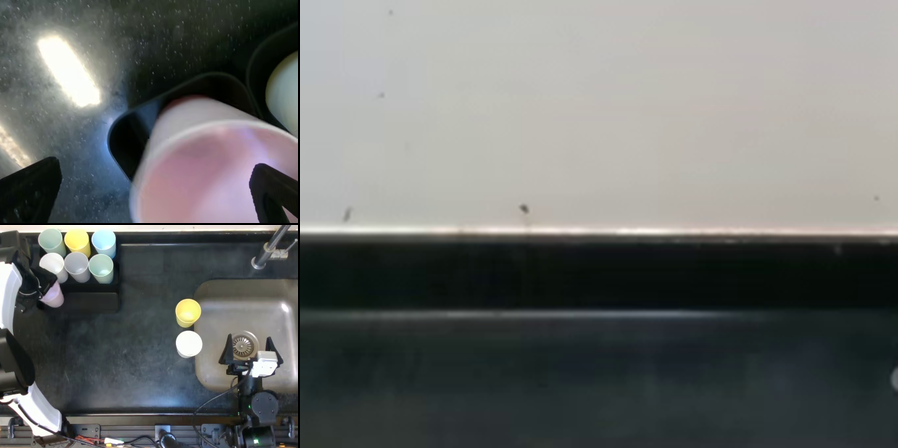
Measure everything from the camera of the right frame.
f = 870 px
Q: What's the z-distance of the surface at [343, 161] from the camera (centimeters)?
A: 50.7 cm
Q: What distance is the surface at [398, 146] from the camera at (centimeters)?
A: 49.9 cm
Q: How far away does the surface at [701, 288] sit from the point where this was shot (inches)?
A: 19.3 in
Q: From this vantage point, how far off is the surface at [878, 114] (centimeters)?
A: 45.8 cm
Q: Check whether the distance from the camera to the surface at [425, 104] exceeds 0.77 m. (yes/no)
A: No
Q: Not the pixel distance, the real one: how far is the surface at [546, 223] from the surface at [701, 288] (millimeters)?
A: 95 mm
